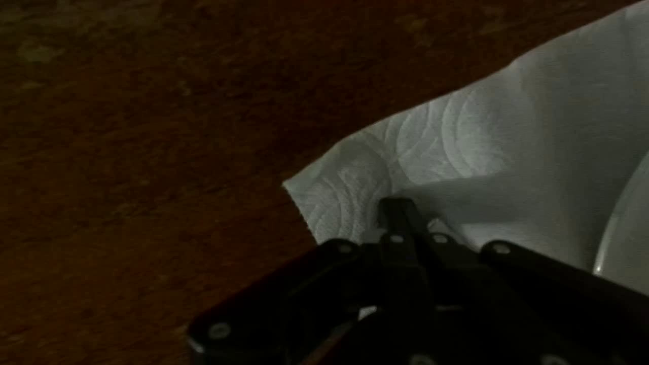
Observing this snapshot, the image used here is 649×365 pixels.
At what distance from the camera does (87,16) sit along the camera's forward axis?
0.443 feet

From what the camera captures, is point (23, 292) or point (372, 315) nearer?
point (372, 315)

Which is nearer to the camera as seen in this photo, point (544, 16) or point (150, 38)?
point (150, 38)

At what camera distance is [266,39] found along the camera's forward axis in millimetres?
147

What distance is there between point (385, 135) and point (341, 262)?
6.9 cm

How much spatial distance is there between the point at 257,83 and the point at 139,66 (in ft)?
0.146

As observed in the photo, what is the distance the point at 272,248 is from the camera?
16.7cm

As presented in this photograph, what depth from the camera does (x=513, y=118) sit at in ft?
0.537

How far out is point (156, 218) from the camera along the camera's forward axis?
155 mm

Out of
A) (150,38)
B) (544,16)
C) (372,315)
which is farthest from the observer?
(544,16)

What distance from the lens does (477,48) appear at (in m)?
0.161

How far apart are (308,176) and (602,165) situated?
0.458 ft

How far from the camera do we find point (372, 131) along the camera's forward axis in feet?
0.523

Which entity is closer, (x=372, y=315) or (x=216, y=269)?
(x=372, y=315)

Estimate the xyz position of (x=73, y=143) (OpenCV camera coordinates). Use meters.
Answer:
(-0.098, -0.016, 0.144)

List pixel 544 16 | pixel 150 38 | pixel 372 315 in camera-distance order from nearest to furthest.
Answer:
1. pixel 372 315
2. pixel 150 38
3. pixel 544 16

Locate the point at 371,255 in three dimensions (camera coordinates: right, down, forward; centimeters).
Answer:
(1.5, 2.4, 12.6)

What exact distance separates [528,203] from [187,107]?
0.512 ft

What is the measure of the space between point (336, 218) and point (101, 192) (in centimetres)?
9.6

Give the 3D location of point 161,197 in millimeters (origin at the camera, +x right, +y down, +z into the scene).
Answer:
(-68, 6, 154)

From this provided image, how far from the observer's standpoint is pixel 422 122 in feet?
0.529

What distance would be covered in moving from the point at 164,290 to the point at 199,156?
0.203ft

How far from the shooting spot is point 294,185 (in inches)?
6.25
